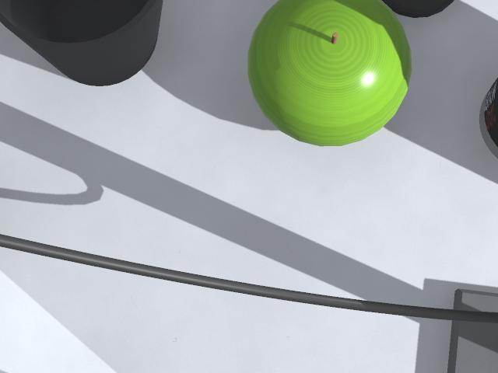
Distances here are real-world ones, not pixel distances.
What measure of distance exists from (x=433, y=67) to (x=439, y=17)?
2.8cm

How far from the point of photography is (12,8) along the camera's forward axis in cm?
59.4

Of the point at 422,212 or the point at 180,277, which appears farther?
the point at 422,212

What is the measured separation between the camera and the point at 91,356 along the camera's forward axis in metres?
0.628

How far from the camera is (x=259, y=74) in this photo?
0.598 meters

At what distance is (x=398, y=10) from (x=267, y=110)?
10.4cm

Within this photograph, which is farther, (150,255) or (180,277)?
(150,255)

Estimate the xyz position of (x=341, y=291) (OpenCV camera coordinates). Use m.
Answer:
(0.048, 0.055, 0.634)

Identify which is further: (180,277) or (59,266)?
(59,266)

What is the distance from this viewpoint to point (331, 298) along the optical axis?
51.0cm

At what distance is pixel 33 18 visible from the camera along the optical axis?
24.94 inches

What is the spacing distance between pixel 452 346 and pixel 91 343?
185 mm

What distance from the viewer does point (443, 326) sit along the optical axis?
0.630 meters

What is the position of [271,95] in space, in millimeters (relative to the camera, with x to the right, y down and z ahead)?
(11, -44, 595)

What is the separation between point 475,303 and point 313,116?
0.128 meters

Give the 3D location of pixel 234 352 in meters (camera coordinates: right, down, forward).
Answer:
(-0.007, 0.086, 0.628)

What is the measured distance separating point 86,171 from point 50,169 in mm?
20

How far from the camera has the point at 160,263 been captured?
2.091 feet

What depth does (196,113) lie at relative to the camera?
0.653 m

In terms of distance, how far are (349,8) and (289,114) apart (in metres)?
0.059

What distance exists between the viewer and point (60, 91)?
65.6 centimetres
